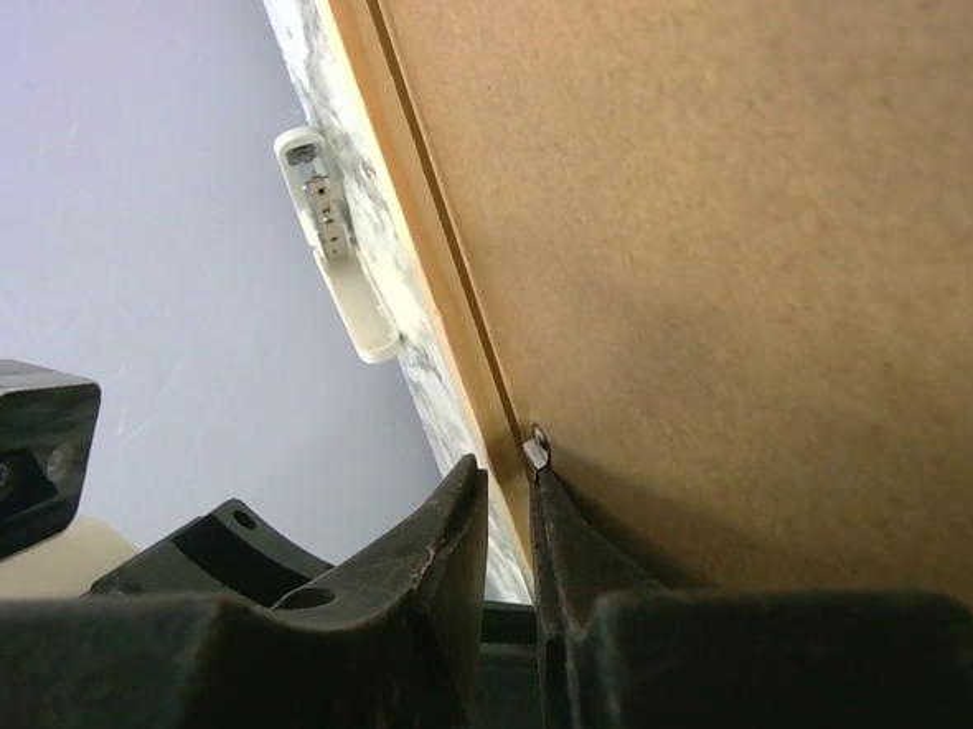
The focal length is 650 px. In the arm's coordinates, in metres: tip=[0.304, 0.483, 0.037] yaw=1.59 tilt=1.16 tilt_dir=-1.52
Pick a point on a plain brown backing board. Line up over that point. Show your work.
Plain brown backing board: pixel (756, 223)
Going straight down, the gripper lands at: (543, 471)
Offset right in the image ~ 0.036 m
Offset up in the image ~ 0.091 m
Image right, in the arm's axes = (cos(yaw), sin(yaw)) = (cos(1.59), sin(1.59)) = (-0.019, 1.000)
Image up, in the arm's axes = (-sin(yaw), cos(yaw)) = (-1.000, -0.019)
Move = offset right * image right + offset up * image up = 0.036 * (-0.019, 1.000) + 0.091 * (-1.000, -0.019) = (-0.092, 0.034) m
New position = tip + move = (0.304, 0.483) + (-0.092, 0.034) = (0.212, 0.517) m
Distance to move = sqrt((-0.092)**2 + 0.034**2) = 0.098 m
Lined up already (within 0.02 m)? 0.098 >= 0.02, so no
